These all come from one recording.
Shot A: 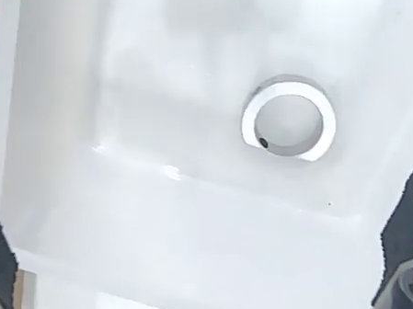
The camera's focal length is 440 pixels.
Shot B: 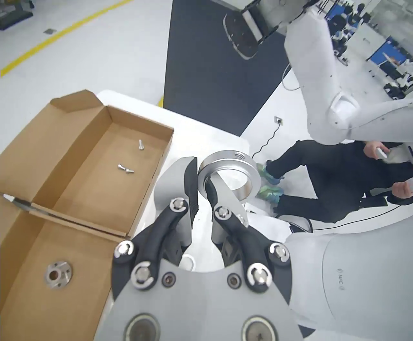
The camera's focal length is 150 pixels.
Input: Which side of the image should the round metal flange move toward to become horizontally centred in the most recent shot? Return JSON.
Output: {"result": "right"}
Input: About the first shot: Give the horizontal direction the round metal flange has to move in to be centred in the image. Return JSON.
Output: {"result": "left"}
